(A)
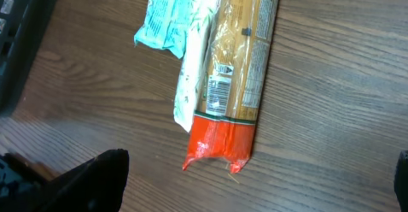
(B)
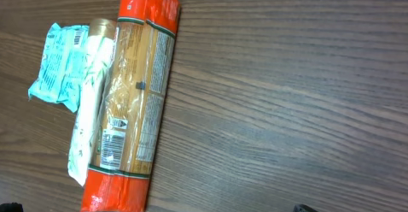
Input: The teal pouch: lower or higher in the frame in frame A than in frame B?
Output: higher
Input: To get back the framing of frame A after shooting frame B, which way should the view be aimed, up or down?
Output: down
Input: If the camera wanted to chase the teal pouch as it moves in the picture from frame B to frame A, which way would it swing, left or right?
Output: right
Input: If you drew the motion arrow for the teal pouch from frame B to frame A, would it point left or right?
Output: right
